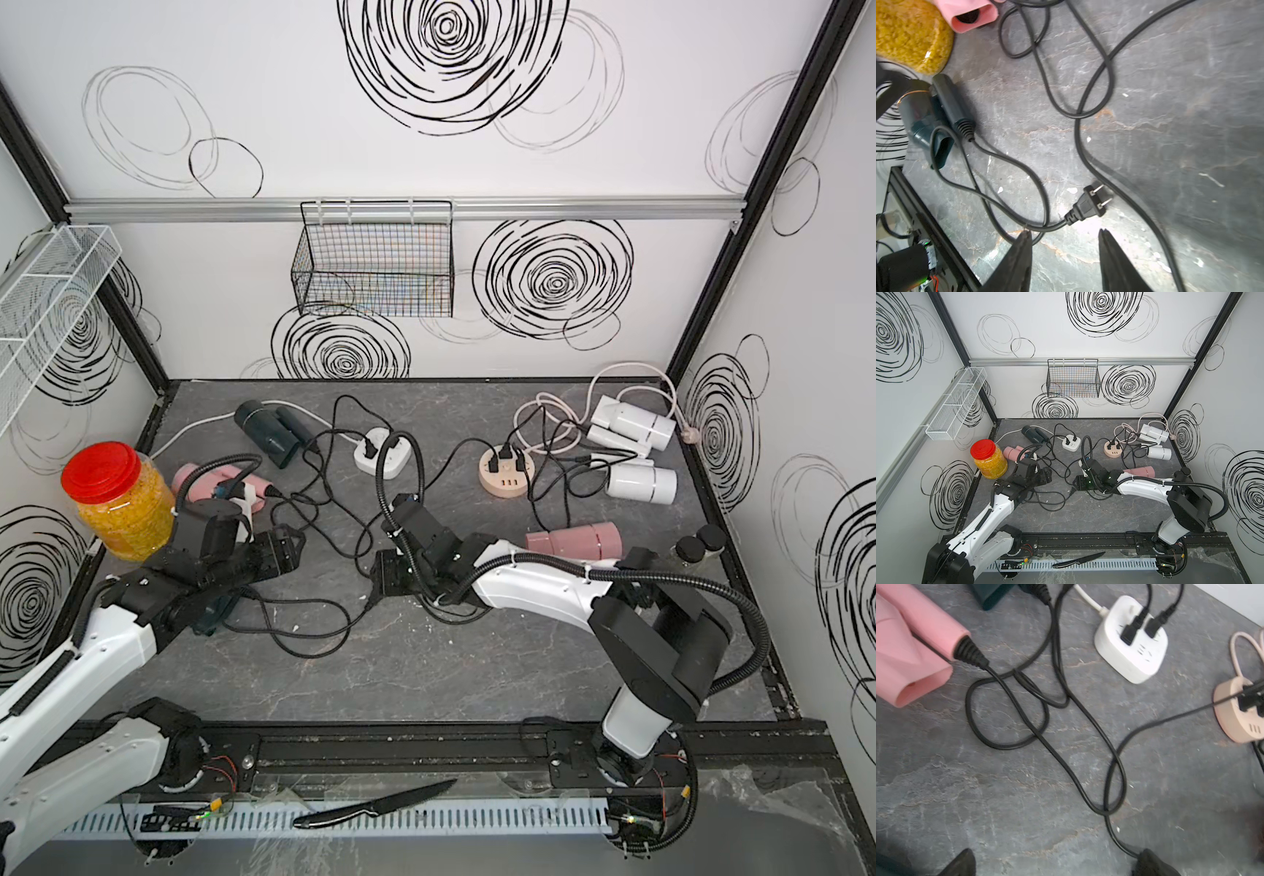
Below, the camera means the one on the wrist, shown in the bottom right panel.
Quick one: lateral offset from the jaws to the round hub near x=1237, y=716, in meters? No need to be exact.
Right by 0.30 m.
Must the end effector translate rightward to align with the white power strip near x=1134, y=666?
Yes.
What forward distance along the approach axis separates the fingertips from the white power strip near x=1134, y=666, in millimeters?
Approx. 225 mm.
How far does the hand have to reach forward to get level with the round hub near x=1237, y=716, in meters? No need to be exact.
Approx. 0.26 m.
